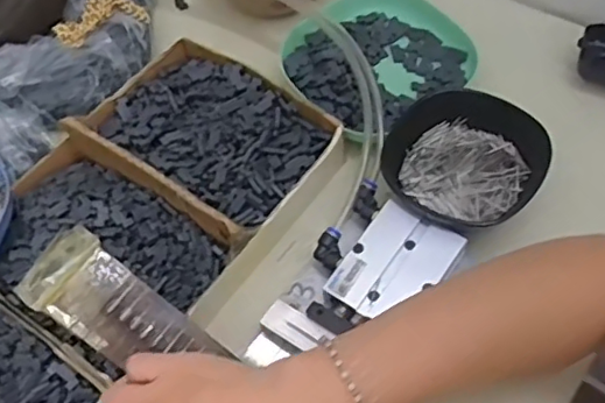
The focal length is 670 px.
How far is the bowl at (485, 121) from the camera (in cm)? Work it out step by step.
Edges: (380, 161), (551, 161)
Real size: about 12.5 cm
Size in the image = 551 - 380 = 171 px
Depth = focal length * real size / size in the image = 670 * 12.5 / 171 = 49.0 cm
